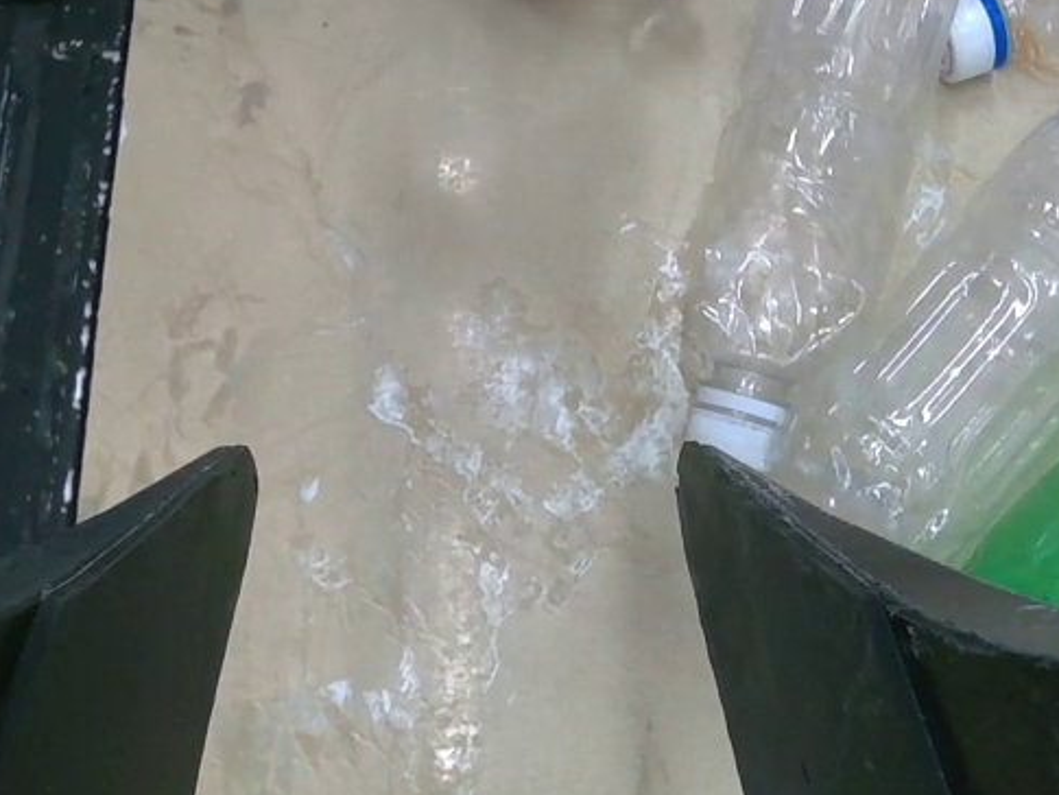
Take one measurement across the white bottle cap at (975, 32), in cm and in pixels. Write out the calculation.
Real size ~ 2.0 cm
Opposite edges: (950, 32), (1009, 32)
Apparent size = 1009 - 950 = 59 px
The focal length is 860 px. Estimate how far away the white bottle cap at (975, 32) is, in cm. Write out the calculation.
Distance from the camera = focal length * real size / apparent size = 860 * 2.0 / 59 = 29.2 cm
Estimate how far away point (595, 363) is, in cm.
32.3
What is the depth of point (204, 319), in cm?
37.1
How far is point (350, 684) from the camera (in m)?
0.317
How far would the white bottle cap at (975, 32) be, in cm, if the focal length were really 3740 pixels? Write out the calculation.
Distance from the camera = focal length * real size / apparent size = 3740 * 2.0 / 59 = 126.8 cm
